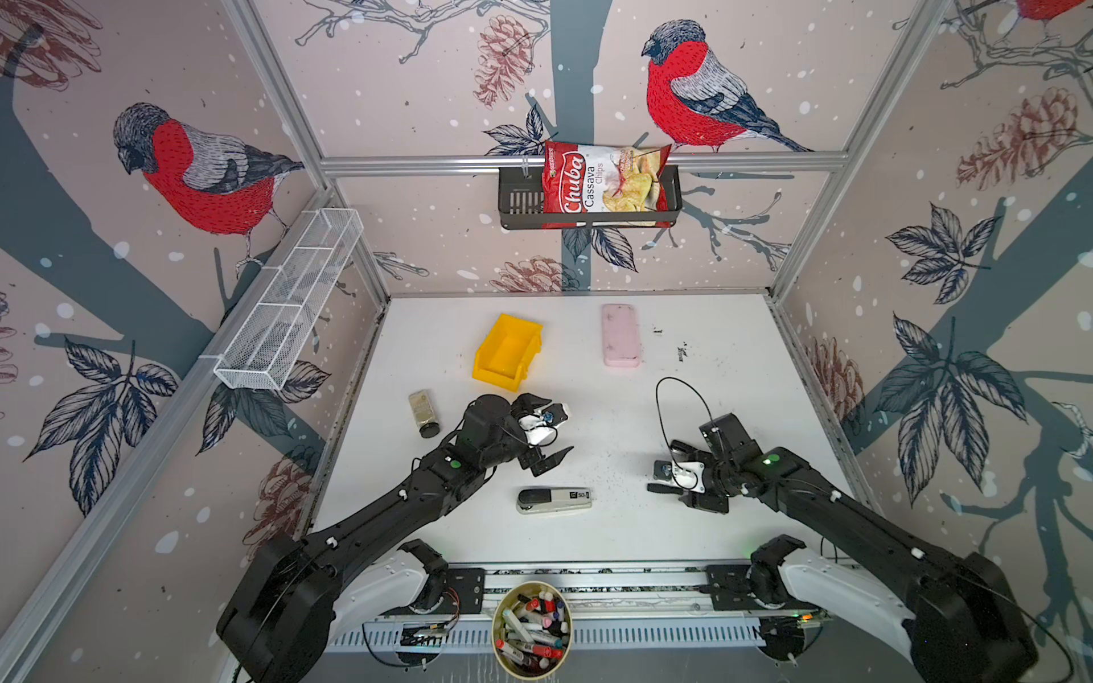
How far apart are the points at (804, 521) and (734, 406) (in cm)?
45.2
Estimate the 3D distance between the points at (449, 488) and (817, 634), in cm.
67.6
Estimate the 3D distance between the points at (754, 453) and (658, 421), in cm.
16.6
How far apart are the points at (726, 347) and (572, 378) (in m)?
0.43
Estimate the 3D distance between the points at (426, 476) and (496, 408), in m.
0.14
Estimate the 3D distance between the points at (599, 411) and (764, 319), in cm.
57.8
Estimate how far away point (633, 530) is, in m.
0.85
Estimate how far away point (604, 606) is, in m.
0.73
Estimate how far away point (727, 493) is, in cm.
70.6
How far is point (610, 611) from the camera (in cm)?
73.5
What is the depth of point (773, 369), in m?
1.06
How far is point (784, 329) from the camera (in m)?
1.18
